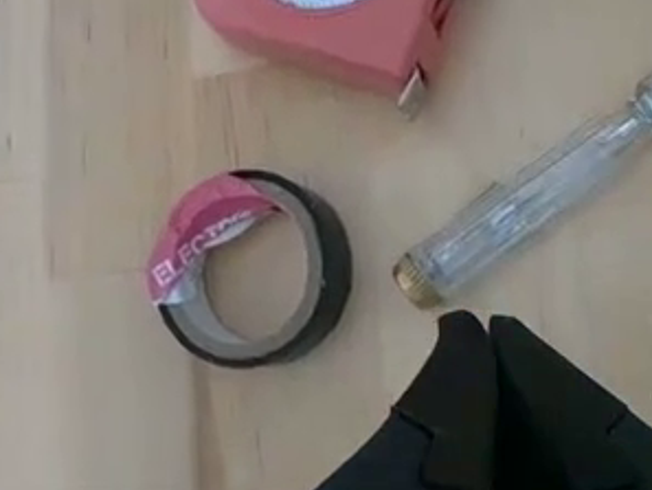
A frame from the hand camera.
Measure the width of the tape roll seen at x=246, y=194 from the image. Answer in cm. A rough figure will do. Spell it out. Four centimetres
